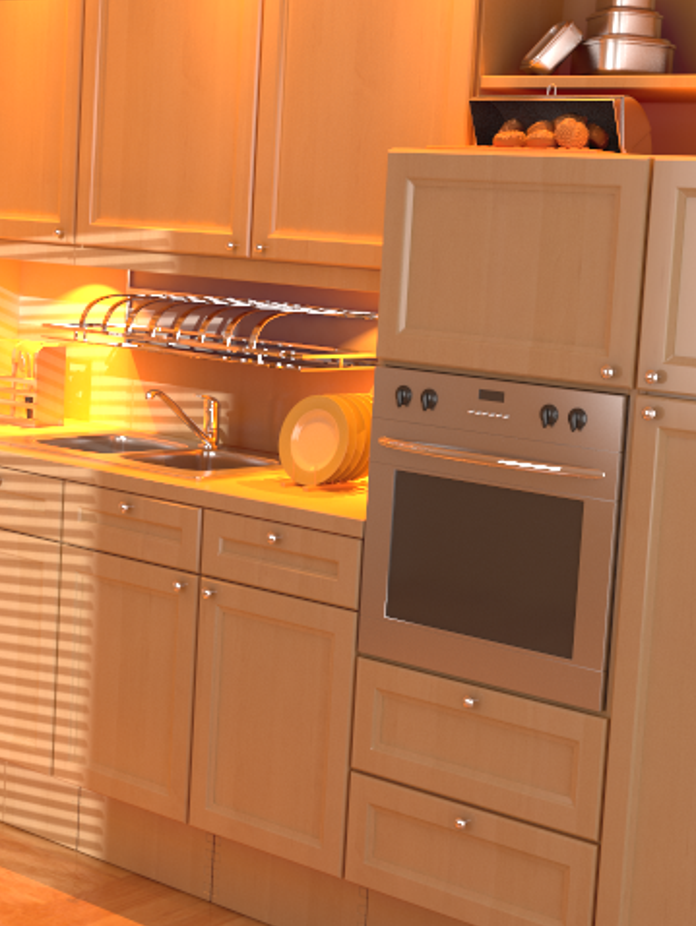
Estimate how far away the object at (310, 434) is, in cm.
384.2
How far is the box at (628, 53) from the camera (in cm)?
358.6
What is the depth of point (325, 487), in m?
3.89
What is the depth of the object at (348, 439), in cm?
386.3
